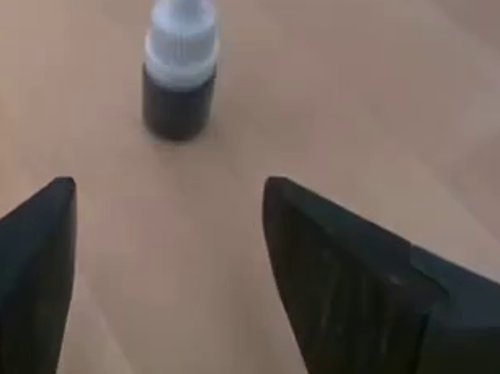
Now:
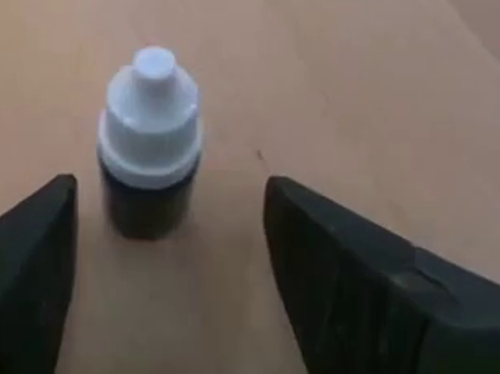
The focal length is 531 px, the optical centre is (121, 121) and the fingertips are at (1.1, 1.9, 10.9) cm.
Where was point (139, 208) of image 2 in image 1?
[174, 107]
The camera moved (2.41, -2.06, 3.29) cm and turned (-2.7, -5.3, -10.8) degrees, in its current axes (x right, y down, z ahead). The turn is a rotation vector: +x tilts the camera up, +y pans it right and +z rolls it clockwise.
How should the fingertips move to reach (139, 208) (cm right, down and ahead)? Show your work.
In image 1: (174, 107)
Lens distortion: small
With the camera's turn undone = (174, 107) rotated by (2.7, 5.3, 10.8) degrees = (228, 97)
Shift in y = 97 - 208 = -111 px
Pixels from centre = 97 - 121 = -24 px
Depth = (focal length * move down - pixels from centre * move ahead) / shift = (531 * (-2.06) - (-24) * 3.29) / (-111) = (-1093.86 - (-78.96)) / (-111) = -1014.9 / (-111) = 9.1 cm
Right of the camera = (x - centre x) * depth / focal length = (139 - 121) * 9.1 / 531 = 0.3 cm
Down from the camera = (y - centre y) * depth / focal length = (208 - 121) * 9.1 / 531 = 1.5 cm
From the fingertips = (right, down, depth) - fingertips = (0.3, 1.5, 9.1) - (1.1, 1.9, 10.9) = (-0.8, -0.4, -1.8) cm
Would the fingertips close on that exact spot? yes
